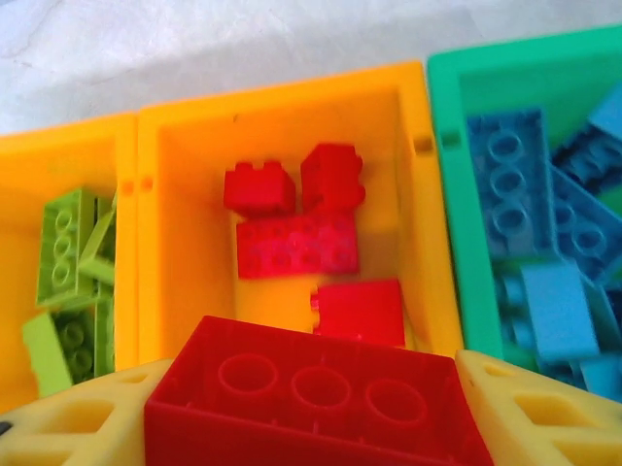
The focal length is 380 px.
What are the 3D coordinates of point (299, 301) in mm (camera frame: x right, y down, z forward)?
(-4, 38, 216)

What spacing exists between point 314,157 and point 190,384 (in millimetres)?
140

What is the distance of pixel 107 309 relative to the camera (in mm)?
225

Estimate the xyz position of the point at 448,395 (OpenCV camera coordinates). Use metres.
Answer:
(0.028, 0.032, 0.076)

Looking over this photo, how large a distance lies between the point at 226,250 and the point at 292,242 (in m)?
0.04

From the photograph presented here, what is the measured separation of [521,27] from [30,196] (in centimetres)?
29.6

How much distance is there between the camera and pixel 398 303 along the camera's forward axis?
0.574 feet

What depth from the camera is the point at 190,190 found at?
0.18 m

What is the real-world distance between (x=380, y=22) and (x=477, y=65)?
117 mm

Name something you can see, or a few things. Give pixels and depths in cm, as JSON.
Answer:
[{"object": "gripped red brick", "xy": [316, 402], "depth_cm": 7.2}, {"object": "blue bricks", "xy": [530, 208], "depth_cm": 15.9}]

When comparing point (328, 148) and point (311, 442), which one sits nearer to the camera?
point (311, 442)

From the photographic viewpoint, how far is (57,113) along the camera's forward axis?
27.0 centimetres

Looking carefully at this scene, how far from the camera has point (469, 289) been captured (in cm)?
12.9

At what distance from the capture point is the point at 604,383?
154mm

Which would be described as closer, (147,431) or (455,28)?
(147,431)

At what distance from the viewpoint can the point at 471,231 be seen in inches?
5.17

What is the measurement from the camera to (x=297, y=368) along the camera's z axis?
0.07 m

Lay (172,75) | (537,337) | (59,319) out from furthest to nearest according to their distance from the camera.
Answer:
(172,75) > (59,319) > (537,337)
